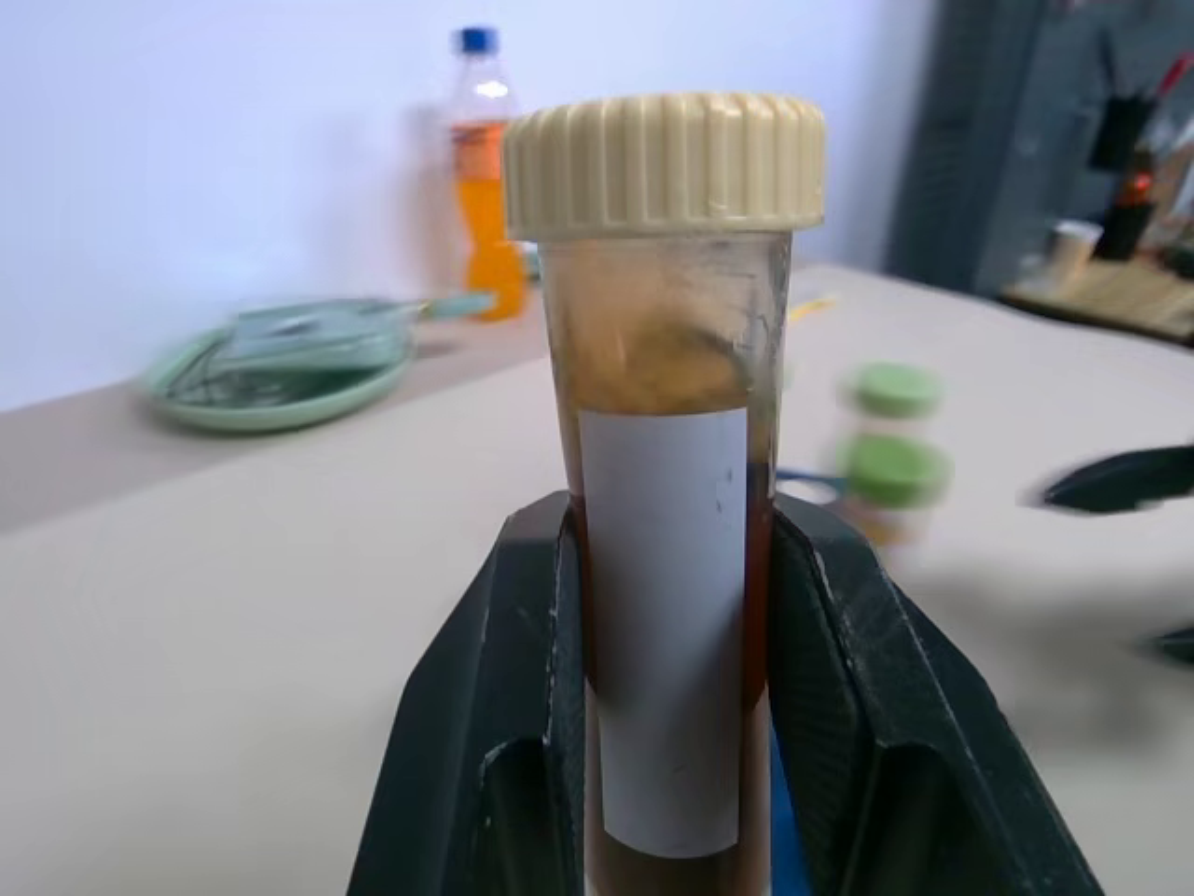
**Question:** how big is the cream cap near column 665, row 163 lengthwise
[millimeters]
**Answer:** 32 millimeters

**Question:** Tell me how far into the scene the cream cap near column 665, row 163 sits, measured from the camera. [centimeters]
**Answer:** 6.6 centimeters

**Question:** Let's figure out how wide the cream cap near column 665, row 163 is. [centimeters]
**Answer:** 1.2 centimeters

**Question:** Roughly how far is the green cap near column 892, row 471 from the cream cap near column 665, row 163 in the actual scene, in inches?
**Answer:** 8.2 inches

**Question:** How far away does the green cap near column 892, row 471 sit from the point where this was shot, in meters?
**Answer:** 0.248 meters

